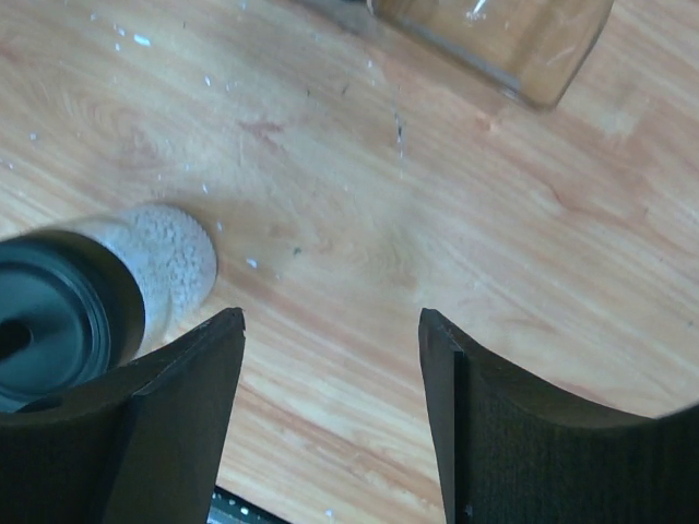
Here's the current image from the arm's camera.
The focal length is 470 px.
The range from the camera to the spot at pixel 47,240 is 6.0 in.
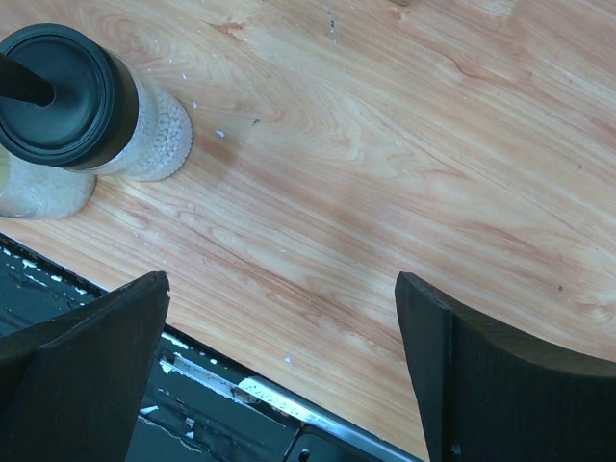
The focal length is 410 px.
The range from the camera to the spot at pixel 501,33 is 10.7 in.
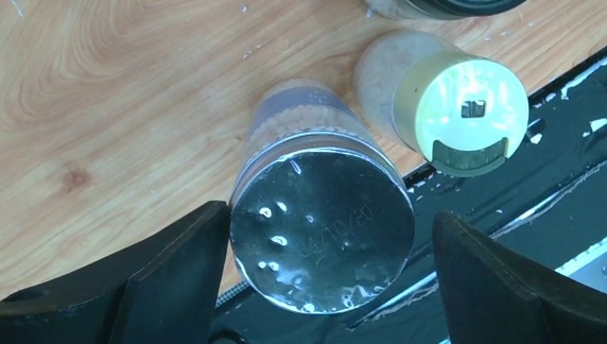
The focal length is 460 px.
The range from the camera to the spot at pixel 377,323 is 12.8 in.
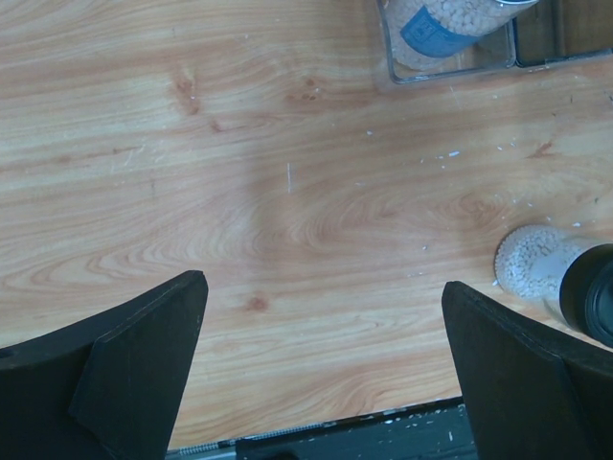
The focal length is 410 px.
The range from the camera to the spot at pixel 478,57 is 12.3 in.
